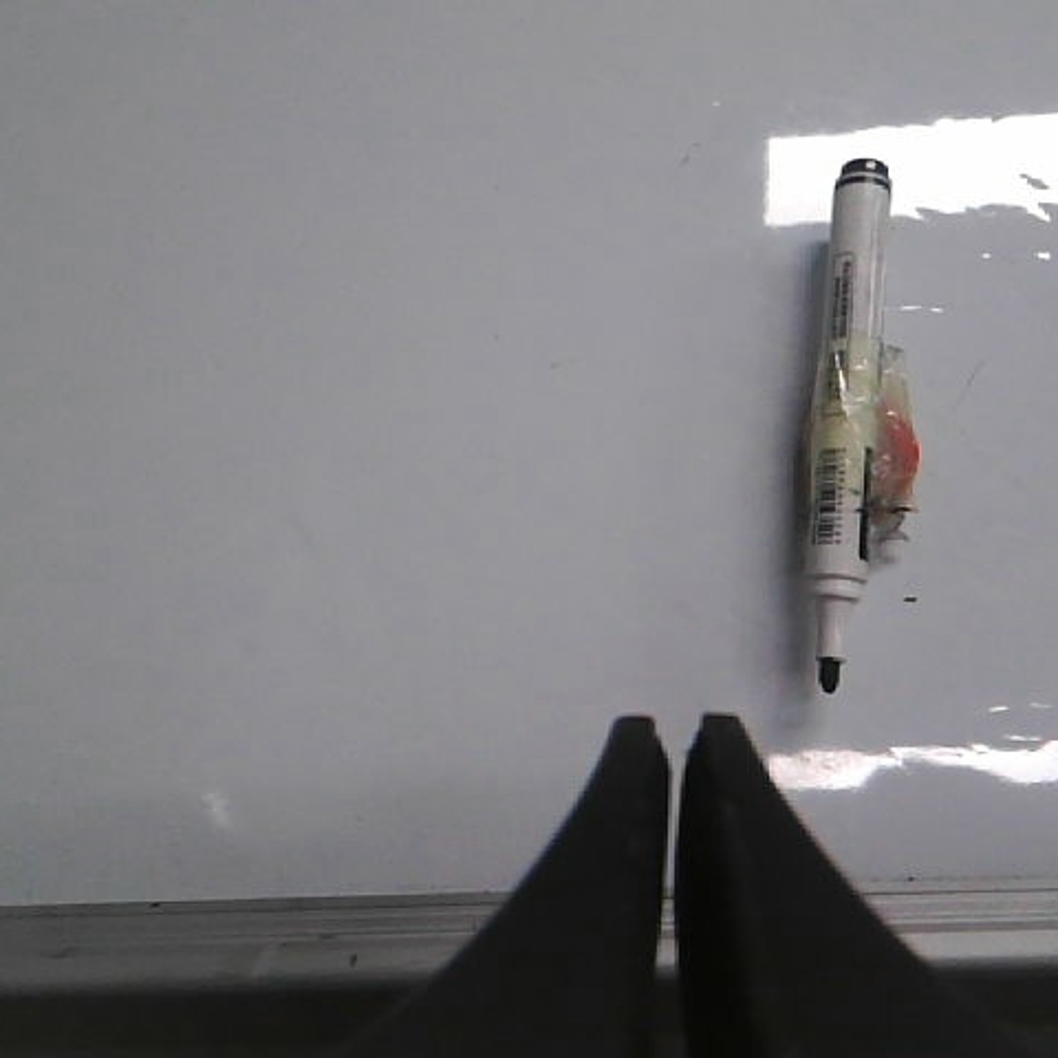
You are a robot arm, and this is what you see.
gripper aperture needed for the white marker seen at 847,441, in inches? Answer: Around 0.6 in
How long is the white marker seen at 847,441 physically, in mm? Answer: Around 135 mm
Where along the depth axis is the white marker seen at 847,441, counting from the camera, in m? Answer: Around 0.262 m
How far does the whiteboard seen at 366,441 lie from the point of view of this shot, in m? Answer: Around 0.287 m
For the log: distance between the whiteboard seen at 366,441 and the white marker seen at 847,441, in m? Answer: Around 0.125 m
